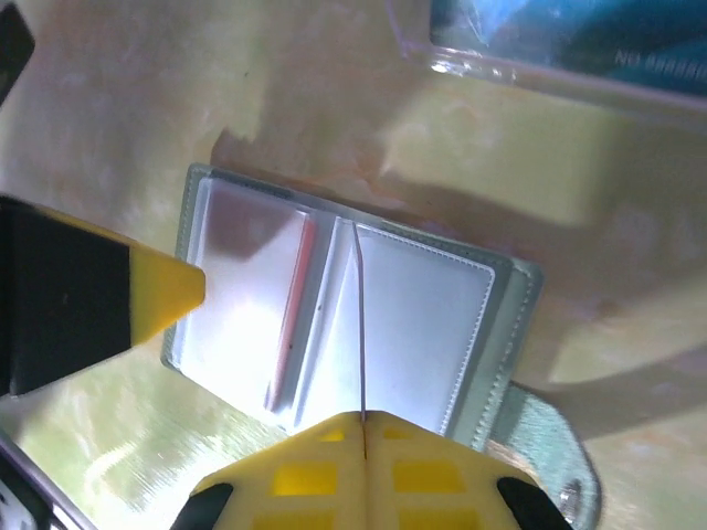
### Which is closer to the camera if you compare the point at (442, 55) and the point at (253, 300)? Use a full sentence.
Between the point at (442, 55) and the point at (253, 300), the one that comes first in depth is the point at (442, 55).

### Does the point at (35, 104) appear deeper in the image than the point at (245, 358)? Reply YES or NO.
YES

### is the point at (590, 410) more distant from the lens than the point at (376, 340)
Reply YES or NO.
NO

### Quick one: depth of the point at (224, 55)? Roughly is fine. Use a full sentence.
The point at (224, 55) appears at a camera distance of 191 mm.

